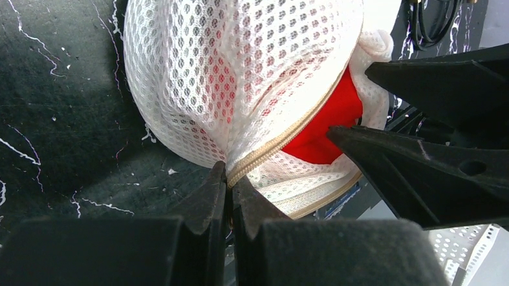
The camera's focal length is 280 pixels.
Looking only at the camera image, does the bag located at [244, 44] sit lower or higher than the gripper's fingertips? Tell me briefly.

The bag located at [244, 44] is higher in the camera image.

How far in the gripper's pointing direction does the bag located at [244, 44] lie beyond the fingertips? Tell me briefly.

1.5 cm from the fingertips.

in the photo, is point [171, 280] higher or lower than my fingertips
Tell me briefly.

Point [171, 280] is lower in the photo.

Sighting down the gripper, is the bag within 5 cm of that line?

No

